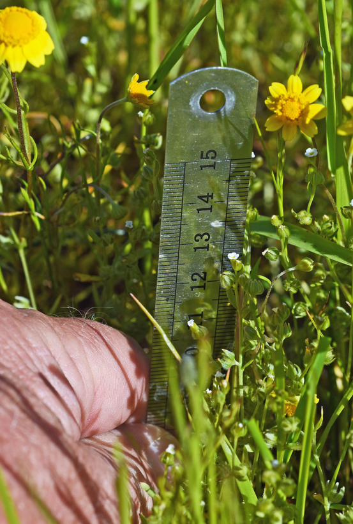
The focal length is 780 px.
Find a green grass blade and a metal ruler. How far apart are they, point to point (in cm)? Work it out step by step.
Green grass blade: at (311, 380), depth ~ 14.6 cm
Metal ruler: at (200, 215), depth ~ 18.8 cm
Difference in the image plane ~ 3.9 cm
Depth difference = 18.8 - 14.6 = 4.2 cm
Total distance = sqrt(difference in the image plane**2 + depth difference**2) = sqrt(3.9**2 + 4.2**2) = 5.7 cm
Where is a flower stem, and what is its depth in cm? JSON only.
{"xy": [20, 118], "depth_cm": 18.6}
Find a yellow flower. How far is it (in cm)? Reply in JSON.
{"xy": [293, 108], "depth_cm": 18.0}
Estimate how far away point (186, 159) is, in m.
0.18
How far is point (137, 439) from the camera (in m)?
0.19
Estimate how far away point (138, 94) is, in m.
0.19
